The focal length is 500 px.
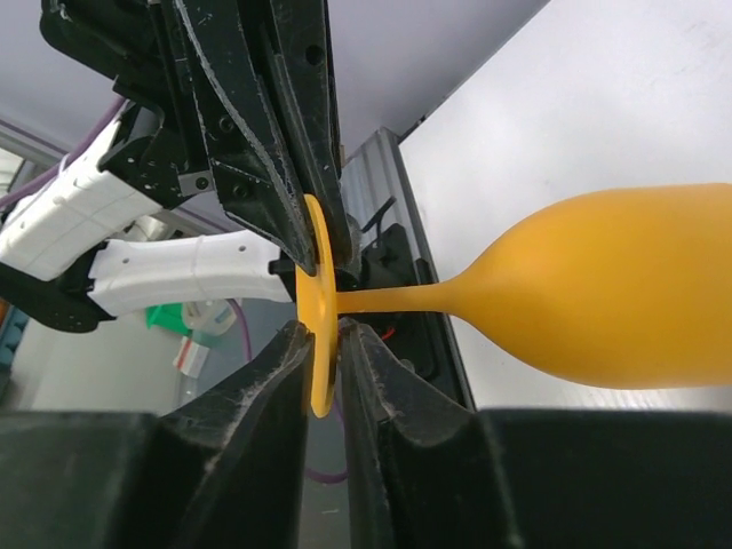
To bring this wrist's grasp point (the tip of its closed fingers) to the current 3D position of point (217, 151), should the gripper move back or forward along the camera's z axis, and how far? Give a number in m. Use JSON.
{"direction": "forward", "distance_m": 0.058}

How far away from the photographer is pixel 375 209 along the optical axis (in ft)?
2.066

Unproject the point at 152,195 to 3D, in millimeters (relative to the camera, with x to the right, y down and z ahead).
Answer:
(-151, -56, 338)

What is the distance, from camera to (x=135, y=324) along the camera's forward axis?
245.2 centimetres

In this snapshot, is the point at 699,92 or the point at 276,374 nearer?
the point at 276,374

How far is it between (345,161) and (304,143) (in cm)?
57.3

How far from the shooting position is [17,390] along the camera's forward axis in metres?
1.913

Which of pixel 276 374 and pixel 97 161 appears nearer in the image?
pixel 276 374

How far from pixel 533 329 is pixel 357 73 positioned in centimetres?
54.5

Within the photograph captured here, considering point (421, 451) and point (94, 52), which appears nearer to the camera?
point (421, 451)

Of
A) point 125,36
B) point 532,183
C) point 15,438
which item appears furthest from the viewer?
point 532,183

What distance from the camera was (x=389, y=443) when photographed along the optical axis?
0.064 m

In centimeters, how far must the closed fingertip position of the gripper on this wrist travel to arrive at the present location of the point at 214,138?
10.6

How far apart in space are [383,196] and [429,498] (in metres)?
0.593

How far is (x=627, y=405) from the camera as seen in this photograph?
1.080ft

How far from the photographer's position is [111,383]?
2.185 meters

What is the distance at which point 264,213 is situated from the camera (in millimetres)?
206

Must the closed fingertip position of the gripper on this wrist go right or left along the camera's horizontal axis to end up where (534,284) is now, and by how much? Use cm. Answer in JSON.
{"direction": "right", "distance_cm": 6.9}

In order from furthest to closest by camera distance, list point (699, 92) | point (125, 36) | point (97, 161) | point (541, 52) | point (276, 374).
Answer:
point (541, 52), point (699, 92), point (97, 161), point (125, 36), point (276, 374)

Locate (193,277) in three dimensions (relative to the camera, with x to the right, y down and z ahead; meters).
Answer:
(-0.159, 0.002, 0.447)

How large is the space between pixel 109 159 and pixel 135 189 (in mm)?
29

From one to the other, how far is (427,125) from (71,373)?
6.919ft

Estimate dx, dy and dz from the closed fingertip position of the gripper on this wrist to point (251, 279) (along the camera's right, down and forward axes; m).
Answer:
(-0.093, -0.013, 0.295)

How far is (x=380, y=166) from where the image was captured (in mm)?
664

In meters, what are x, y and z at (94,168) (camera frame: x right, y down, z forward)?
(-0.187, -0.073, 0.326)

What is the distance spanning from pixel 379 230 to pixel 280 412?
0.515 meters

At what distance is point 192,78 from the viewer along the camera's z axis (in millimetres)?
190
